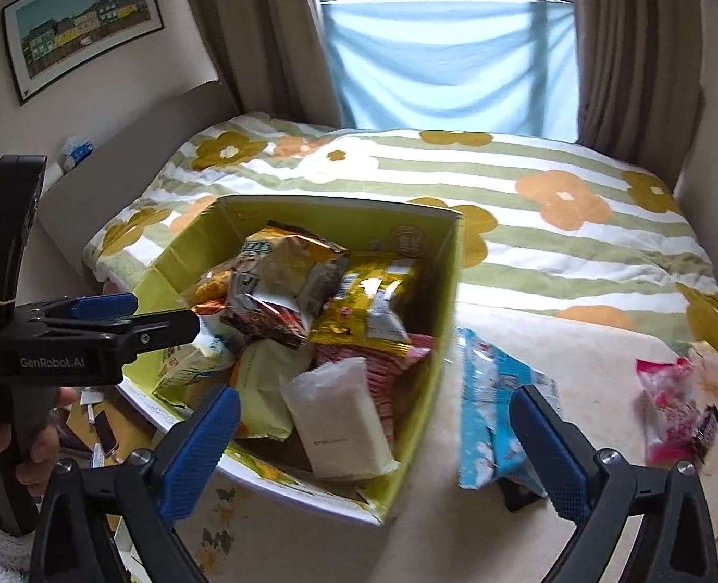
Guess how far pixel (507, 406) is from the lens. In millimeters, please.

I'd estimate 190 mm.

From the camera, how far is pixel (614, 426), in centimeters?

22.2 cm.

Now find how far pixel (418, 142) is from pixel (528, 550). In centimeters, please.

Roughly 113.0 cm in a straight line.

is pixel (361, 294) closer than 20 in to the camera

yes

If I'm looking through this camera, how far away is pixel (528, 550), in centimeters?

That's 17.5 cm.

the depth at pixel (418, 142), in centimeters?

About 102.5 cm from the camera.

